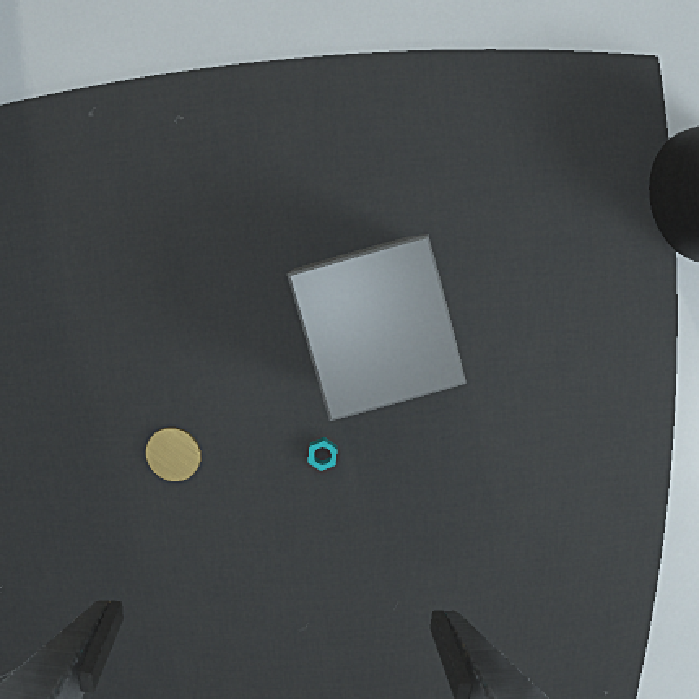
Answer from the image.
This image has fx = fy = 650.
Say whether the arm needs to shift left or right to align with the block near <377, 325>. right
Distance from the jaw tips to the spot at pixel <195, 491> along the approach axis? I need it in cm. 11.3 cm
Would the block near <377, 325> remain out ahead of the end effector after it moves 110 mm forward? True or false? false
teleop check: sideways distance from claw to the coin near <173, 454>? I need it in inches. left 1.5 in
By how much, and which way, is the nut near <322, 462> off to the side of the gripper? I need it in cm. right 1.4 cm
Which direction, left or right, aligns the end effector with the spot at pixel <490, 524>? right
